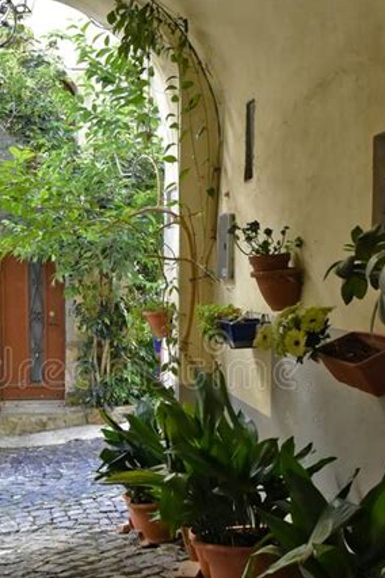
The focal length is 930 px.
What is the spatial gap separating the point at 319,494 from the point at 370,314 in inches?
31.0

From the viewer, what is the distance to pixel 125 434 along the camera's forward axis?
532cm

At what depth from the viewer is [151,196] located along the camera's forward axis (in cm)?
774

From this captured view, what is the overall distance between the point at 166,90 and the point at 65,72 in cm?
537

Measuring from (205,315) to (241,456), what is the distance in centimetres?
181

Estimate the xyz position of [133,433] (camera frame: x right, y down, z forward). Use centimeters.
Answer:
(-33, 82, 524)

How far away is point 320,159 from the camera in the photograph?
4.16 metres

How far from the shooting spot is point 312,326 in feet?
11.4

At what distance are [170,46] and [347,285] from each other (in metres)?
4.00

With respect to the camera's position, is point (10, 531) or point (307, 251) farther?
point (10, 531)

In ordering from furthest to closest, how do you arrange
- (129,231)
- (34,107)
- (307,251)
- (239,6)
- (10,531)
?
(34,107) → (129,231) → (10,531) → (239,6) → (307,251)

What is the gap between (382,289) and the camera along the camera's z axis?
2.40 metres

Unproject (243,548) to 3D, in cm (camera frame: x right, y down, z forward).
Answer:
(19, 98, 348)

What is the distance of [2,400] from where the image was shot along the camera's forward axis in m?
11.7

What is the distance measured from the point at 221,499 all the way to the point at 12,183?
3746 millimetres

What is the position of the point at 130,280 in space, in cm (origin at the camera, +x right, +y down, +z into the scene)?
(-65, -9, 989)

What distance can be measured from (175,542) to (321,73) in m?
2.57

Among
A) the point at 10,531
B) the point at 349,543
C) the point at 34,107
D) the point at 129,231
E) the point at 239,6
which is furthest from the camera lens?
the point at 34,107

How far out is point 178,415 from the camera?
4028mm

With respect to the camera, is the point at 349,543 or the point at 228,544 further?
the point at 228,544

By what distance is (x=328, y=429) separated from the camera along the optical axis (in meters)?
3.92

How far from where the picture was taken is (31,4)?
33.5 feet

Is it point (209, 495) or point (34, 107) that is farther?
point (34, 107)
